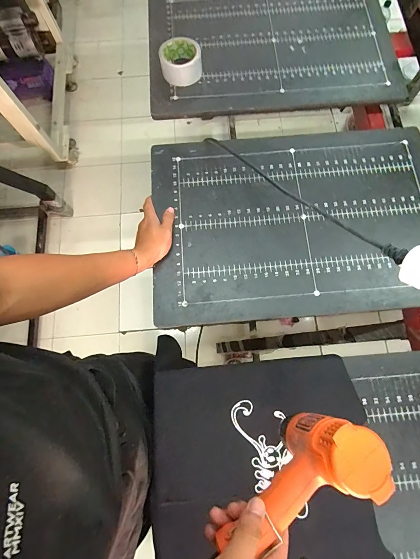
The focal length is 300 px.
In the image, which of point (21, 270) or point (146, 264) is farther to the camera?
point (146, 264)

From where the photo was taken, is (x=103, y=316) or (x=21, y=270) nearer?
(x=21, y=270)

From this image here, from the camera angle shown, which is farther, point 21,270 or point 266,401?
point 266,401

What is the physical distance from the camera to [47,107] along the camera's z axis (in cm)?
198.9

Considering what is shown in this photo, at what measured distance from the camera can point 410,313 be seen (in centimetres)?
63.0

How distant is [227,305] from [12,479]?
0.381 meters

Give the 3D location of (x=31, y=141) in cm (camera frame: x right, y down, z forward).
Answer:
(-89.4, -69.8, 149.4)

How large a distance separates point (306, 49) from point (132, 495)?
0.995 meters

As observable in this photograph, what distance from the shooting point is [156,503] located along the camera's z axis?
19.03 inches

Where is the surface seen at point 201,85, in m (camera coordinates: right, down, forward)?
(-0.018, -0.469, 0.695)

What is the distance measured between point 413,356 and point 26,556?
58.5 cm

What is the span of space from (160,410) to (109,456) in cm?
15.4

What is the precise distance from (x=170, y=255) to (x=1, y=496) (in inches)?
16.31

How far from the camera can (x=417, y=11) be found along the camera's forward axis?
69.2 centimetres

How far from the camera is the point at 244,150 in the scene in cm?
63.6

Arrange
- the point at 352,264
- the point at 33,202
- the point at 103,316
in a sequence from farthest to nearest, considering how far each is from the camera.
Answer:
the point at 33,202 > the point at 103,316 > the point at 352,264

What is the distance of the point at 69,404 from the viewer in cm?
34.6

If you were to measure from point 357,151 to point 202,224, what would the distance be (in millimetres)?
379

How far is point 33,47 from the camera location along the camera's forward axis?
5.499ft

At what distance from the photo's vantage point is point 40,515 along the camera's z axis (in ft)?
0.890

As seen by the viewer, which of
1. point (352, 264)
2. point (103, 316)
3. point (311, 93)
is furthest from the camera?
point (103, 316)

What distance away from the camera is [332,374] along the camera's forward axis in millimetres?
499

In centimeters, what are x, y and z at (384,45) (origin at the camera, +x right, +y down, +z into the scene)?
(44.2, -59.4, 71.2)
